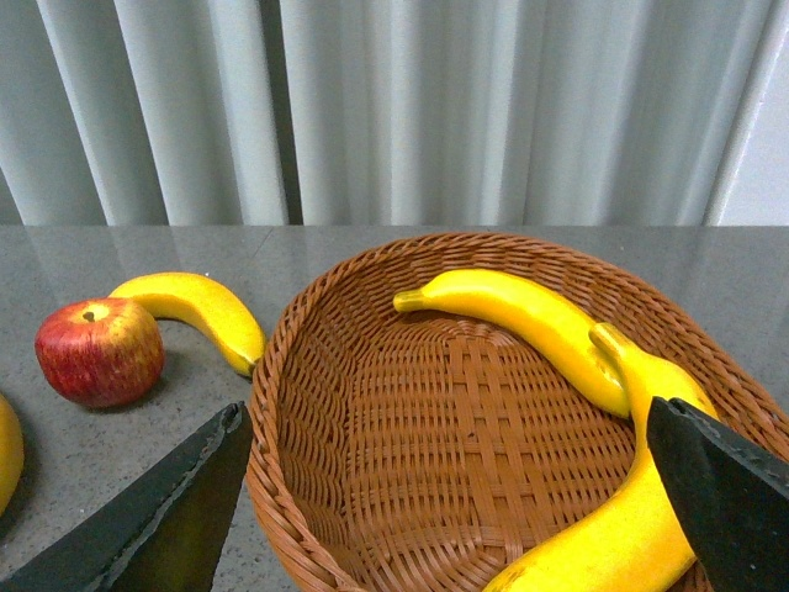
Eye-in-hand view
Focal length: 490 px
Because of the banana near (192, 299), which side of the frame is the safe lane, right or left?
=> right
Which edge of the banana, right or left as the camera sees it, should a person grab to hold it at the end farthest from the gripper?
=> left
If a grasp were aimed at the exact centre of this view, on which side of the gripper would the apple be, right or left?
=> left
